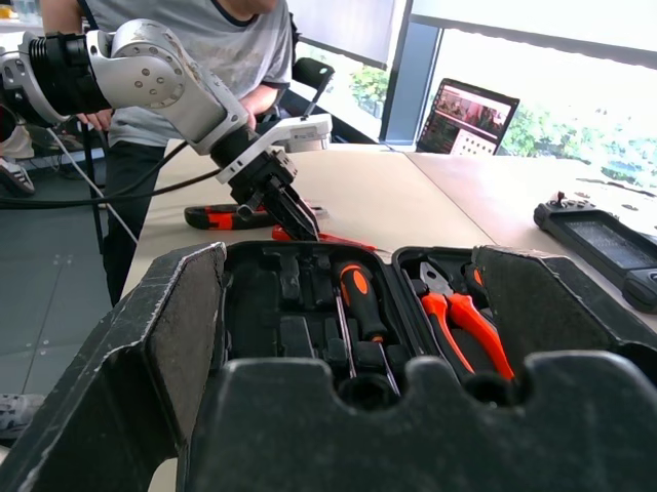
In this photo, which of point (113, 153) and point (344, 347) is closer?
point (344, 347)

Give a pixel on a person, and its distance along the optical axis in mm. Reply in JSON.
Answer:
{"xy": [195, 31], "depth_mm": 929}

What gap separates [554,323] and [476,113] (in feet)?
3.346

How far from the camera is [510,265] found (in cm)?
8.6

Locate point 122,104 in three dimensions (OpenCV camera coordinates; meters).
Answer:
(-0.163, -0.114, 0.326)

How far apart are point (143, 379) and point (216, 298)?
3.7 centimetres

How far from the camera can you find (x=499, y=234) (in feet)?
1.619

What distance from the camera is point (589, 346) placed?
61 millimetres

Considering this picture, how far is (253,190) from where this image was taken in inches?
15.08

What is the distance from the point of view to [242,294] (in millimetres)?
330

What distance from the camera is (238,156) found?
369mm

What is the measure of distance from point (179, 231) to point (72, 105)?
0.499ft

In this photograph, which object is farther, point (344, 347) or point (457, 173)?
point (457, 173)

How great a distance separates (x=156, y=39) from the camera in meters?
0.309

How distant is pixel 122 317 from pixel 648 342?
0.077 metres

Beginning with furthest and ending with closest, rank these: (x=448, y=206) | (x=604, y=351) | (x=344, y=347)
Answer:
(x=448, y=206), (x=344, y=347), (x=604, y=351)

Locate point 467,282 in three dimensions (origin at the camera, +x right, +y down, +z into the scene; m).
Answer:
(0.126, 0.033, 0.352)

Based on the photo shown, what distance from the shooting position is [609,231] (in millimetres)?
496
